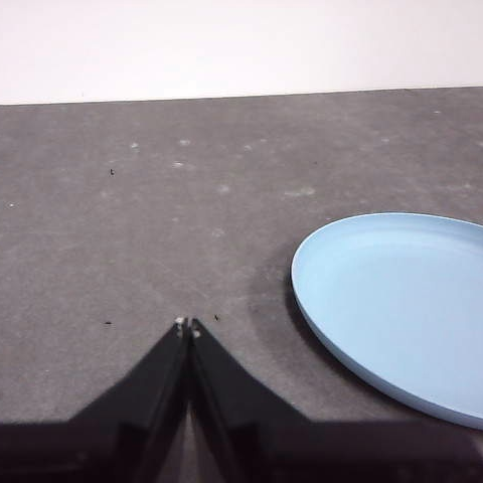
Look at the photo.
approach-axis distance from fingertips to the plate at pixel (x=397, y=291): 7 in
the plate at pixel (x=397, y=291) horizontal side vs hand: right
